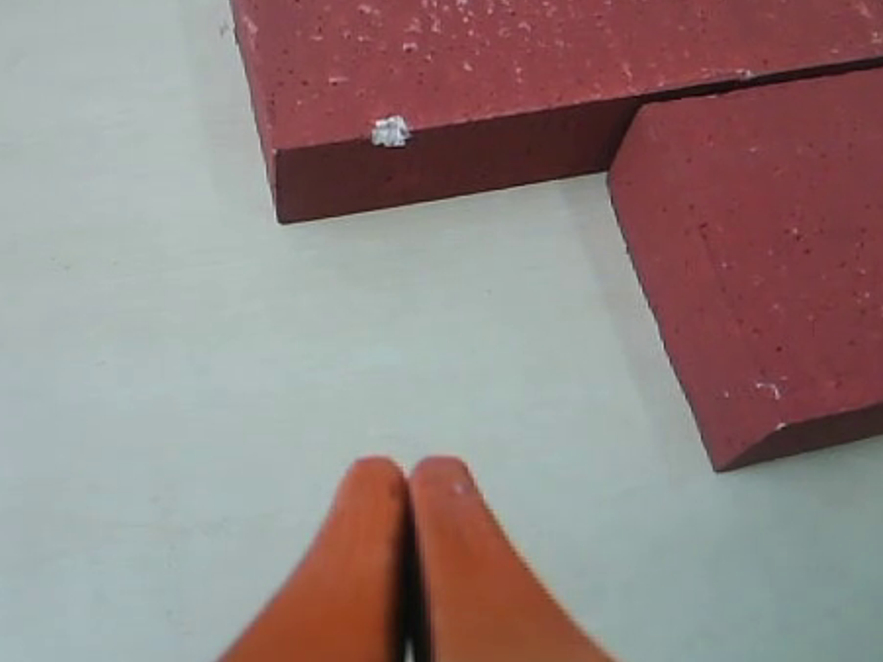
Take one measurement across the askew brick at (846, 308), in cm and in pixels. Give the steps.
Actual span ≈ 12.4 cm
Edges: (812, 81), (866, 435)
Span in pixels = sqrt((866 - 812)^2 + (435 - 81)^2) = 358 px
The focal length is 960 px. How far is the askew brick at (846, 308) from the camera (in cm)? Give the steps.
Distance = focal length * actual span / span in pixels = 960 * 12.4 / 358 = 33.3 cm
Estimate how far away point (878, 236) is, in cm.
31.9
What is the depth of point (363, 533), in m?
0.10
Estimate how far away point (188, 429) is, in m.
0.32
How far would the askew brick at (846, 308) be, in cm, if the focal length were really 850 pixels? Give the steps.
Distance = focal length * actual span / span in pixels = 850 * 12.4 / 358 = 29.4 cm
